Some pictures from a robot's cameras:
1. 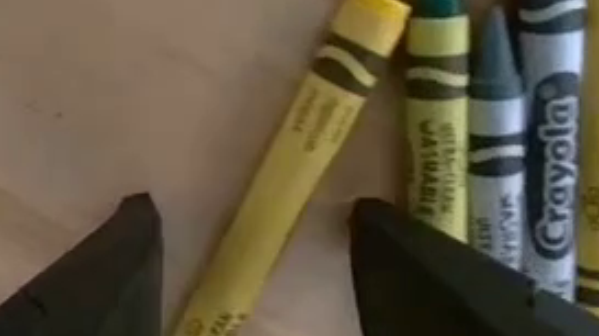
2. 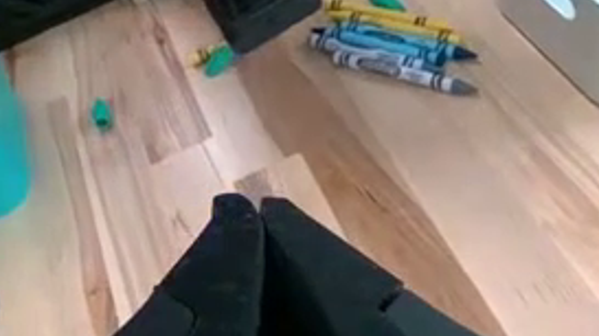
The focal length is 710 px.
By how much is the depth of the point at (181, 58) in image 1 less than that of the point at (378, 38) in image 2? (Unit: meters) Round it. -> 0.36 meters
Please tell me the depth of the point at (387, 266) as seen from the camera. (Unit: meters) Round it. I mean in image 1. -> 0.09 meters
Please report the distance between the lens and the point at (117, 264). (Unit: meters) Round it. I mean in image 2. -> 0.41 meters
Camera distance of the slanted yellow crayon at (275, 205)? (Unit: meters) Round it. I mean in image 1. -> 0.11 meters
